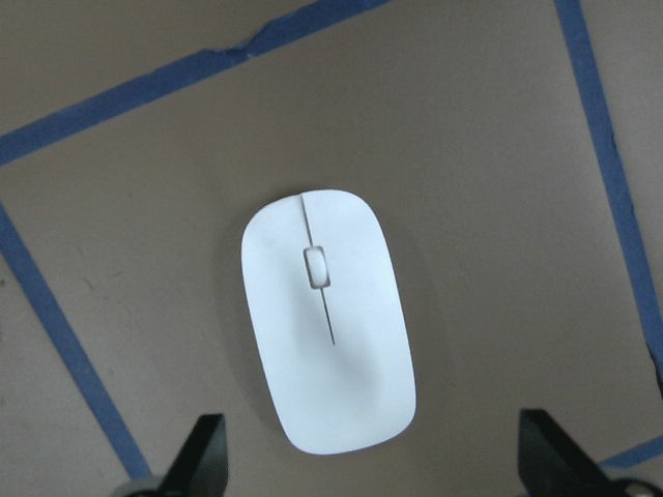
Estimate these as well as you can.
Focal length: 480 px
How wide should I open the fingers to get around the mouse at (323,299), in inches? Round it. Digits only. 2
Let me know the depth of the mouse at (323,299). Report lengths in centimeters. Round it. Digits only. 18
